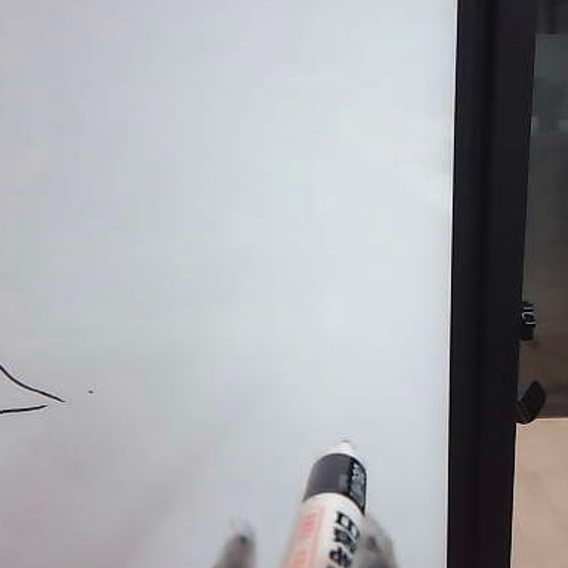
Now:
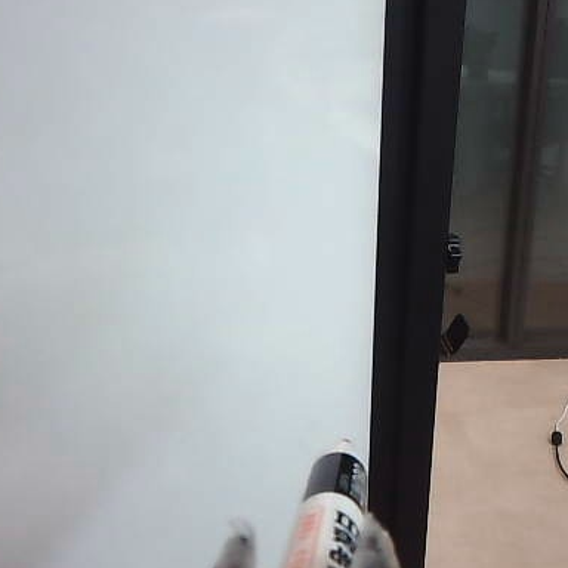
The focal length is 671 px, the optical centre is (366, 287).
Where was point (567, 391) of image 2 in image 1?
out of view
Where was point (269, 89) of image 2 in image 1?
[347, 164]
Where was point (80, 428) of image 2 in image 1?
[167, 489]
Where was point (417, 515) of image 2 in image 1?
out of view
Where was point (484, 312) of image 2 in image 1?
[563, 367]
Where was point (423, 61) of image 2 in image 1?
[495, 132]
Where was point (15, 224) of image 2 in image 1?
[113, 296]
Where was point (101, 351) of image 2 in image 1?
[188, 415]
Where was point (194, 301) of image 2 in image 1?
[275, 366]
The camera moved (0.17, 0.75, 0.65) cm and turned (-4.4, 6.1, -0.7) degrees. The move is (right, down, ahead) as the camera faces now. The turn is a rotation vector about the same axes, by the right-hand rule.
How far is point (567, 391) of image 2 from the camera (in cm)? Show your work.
Same point in image 1: out of view, so can't triangulate
Depth by eye ~ 217.5 cm
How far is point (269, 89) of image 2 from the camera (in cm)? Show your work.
Same point in image 1: (347, 164)
Lens distortion: small
With the camera's turn undone = (347, 164) rotated by (4.4, -6.1, 0.7) degrees = (276, 108)
Parallax in y = 108 - 89 = 19 px
Pixels from centre = 108 - 287 = -179 px
Depth = (focal length * move down - pixels from centre * move ahead) / parallax = (671 * 0.75 - (-179) * 0.65) / 19 = (503.25 - (-116.35)) / 19 = 619.6 / 19 = 32.6 cm
